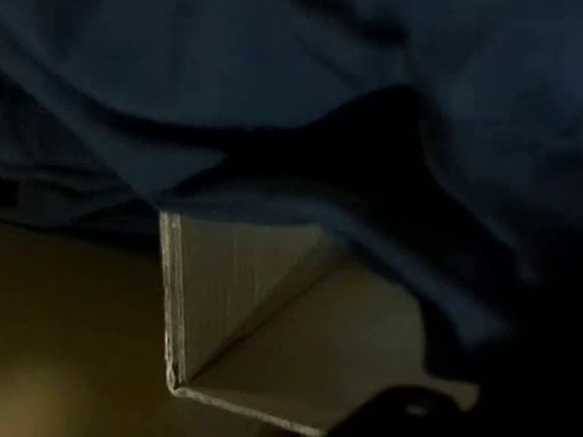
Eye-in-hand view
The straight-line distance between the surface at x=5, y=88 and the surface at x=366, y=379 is 22.5 centimetres.
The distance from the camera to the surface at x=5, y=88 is 44.0 centimetres.
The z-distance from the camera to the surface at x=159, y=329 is 41.3 centimetres.
